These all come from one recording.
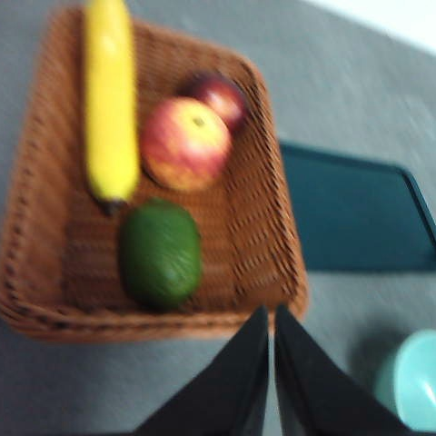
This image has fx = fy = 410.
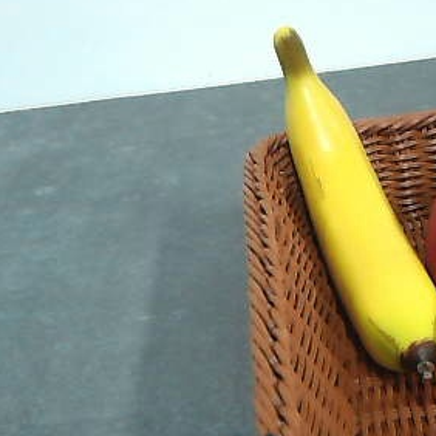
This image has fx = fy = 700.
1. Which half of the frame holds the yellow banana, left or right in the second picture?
right
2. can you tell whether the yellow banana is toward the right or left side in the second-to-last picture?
left
